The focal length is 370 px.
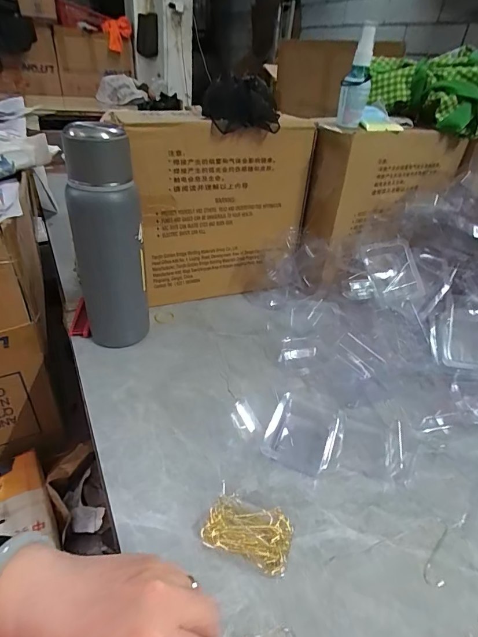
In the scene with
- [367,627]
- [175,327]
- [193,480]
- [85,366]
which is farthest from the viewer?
[175,327]

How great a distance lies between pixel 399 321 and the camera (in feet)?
1.756

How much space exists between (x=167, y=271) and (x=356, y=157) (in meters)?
0.324

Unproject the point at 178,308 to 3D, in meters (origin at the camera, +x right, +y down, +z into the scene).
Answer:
(-0.100, -0.016, 0.612)

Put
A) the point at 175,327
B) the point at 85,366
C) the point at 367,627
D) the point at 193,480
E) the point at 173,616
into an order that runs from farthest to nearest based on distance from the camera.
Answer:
the point at 175,327
the point at 85,366
the point at 193,480
the point at 367,627
the point at 173,616

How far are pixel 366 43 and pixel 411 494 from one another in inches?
21.65

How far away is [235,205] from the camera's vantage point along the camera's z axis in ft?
1.850

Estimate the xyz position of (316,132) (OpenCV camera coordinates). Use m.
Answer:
(0.113, -0.273, 0.544)

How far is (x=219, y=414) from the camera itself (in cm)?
43.4

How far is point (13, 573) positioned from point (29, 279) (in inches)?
16.87

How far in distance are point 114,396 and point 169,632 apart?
0.902ft

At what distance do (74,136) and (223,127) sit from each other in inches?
8.05

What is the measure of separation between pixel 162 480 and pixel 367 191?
0.501 meters

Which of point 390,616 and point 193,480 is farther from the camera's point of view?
point 193,480

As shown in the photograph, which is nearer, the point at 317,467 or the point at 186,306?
the point at 317,467

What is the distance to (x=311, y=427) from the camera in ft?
1.411

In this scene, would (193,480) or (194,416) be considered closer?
(193,480)

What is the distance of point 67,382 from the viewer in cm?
101.0

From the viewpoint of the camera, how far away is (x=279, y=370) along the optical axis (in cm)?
51.1

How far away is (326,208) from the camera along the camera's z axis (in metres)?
0.577

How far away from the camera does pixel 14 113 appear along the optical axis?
1175 millimetres

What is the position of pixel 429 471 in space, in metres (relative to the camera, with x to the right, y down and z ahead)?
(0.201, 0.163, 0.393)

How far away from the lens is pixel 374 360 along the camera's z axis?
0.504 m
